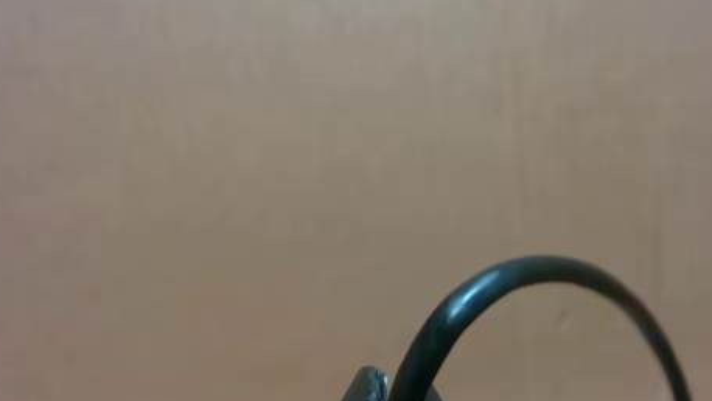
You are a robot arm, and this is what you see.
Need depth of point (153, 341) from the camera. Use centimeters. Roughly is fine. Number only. 50
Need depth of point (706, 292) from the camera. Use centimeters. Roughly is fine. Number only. 47
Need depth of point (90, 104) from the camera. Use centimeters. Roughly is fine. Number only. 45
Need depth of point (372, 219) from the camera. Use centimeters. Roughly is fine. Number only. 46
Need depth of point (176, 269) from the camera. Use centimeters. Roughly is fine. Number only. 48
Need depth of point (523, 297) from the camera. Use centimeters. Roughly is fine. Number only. 48
